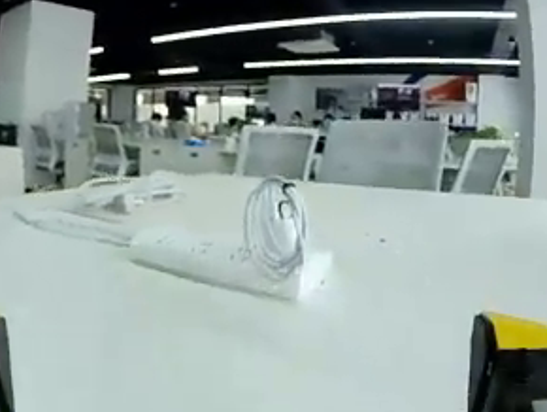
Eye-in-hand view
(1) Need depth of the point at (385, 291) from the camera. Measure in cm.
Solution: 37.0 cm from the camera.
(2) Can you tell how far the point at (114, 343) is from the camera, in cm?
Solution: Depth: 25.7 cm.
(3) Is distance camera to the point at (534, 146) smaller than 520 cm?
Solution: Yes
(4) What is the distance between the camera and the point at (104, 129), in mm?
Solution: That's 3503 mm.
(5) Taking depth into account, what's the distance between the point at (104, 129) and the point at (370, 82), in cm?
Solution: Estimated: 310.1 cm.
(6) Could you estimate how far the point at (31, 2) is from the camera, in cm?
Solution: Its depth is about 371.6 cm.
